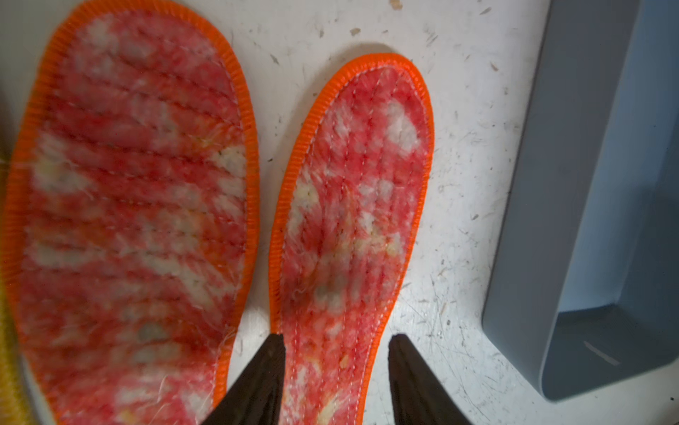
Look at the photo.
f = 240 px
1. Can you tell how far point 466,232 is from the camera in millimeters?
142 mm
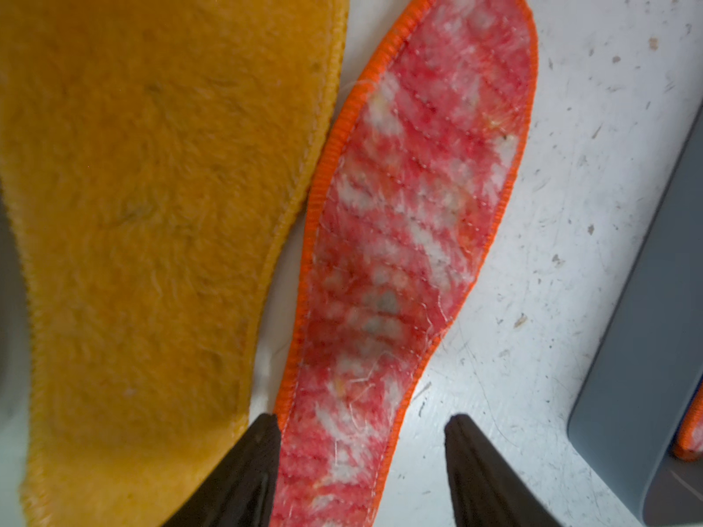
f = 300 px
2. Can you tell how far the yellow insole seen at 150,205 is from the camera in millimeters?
82 mm
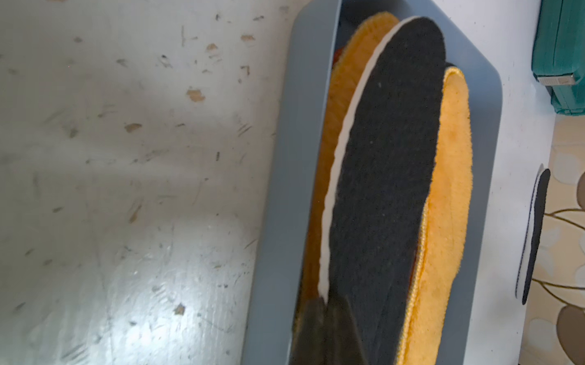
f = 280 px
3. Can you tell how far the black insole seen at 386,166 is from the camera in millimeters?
115 mm
